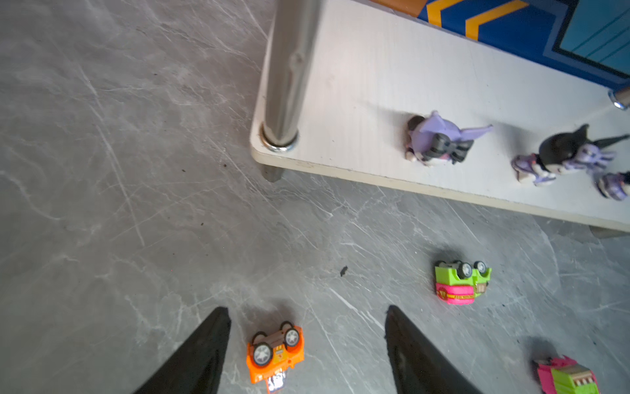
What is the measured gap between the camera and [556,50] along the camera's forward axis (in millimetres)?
440

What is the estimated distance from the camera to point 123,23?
9.74 inches

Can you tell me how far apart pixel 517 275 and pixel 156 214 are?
15.42 inches

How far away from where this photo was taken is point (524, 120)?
247mm

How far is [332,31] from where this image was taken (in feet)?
0.732

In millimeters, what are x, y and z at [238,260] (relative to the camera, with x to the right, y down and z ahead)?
(-62, 57, 197)

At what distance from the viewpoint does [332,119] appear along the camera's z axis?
188 millimetres

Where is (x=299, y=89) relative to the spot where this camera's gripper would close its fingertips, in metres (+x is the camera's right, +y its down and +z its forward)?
(-0.004, -0.106, 0.031)

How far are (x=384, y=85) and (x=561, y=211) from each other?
0.210m

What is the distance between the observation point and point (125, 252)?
0.592 ft

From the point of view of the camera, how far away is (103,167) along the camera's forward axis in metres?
0.197

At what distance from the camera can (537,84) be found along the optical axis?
27.6 centimetres

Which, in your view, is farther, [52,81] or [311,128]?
[52,81]

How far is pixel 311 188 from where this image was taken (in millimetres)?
234

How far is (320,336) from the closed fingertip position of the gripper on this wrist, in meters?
0.119

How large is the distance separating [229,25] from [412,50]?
8.81 inches

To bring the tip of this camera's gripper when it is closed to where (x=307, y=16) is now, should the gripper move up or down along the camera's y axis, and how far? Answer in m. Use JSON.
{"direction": "up", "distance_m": 0.117}

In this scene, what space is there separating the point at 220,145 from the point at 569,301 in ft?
1.430

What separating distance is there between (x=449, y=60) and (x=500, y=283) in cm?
24.4

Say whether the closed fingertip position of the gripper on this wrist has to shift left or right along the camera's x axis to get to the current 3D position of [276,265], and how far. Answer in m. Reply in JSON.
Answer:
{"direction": "left", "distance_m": 0.027}

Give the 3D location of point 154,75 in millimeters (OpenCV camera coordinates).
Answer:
(-163, -117, 236)

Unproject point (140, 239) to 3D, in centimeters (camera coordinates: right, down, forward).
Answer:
(-14.0, 3.7, 18.6)

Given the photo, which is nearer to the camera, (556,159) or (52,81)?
(556,159)

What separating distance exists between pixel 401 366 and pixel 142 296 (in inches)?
7.44

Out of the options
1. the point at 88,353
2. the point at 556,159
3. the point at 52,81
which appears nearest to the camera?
the point at 88,353

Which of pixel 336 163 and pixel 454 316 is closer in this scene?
pixel 336 163

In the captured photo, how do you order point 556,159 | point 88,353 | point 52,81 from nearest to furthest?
point 88,353
point 556,159
point 52,81
